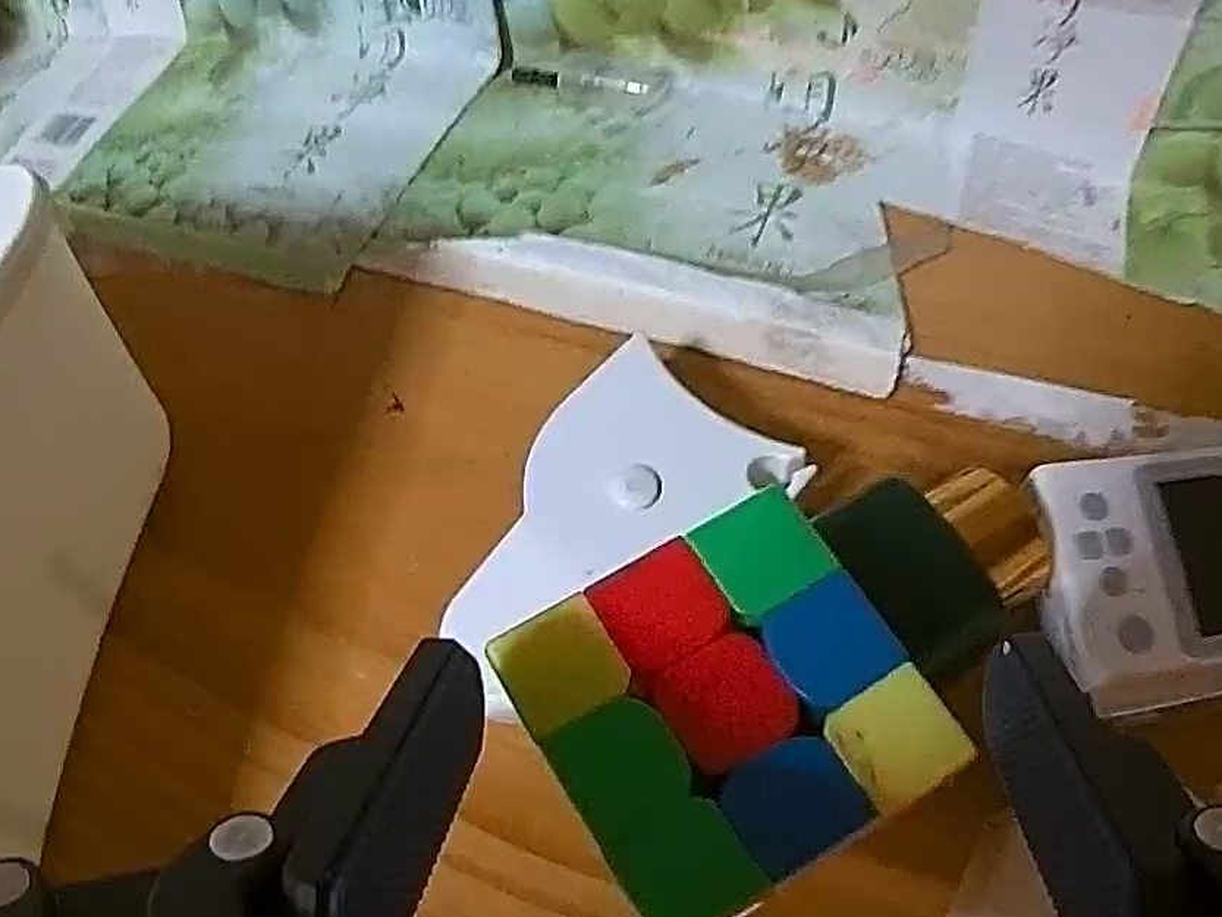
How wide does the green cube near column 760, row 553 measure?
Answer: 1.8 cm
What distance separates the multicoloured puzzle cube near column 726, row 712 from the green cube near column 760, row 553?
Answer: 2.6 cm
